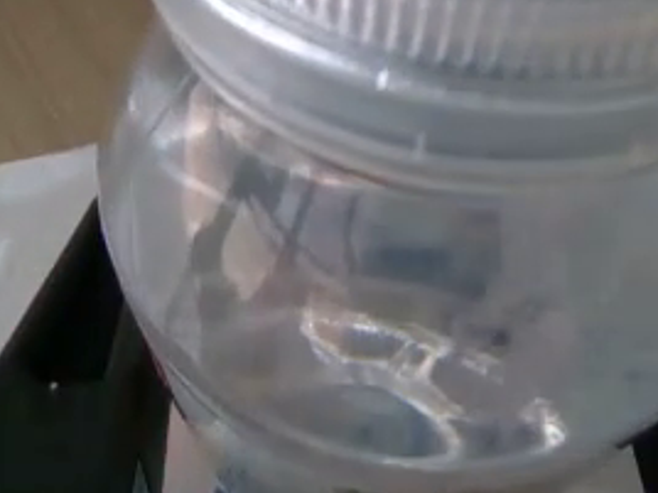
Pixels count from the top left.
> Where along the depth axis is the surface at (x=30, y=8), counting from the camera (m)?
0.328 metres.
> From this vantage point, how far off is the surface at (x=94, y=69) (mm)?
311 millimetres.
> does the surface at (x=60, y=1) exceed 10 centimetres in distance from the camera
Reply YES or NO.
YES.
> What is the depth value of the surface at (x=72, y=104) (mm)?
301 millimetres.
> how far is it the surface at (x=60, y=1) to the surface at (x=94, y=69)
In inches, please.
1.8 inches.
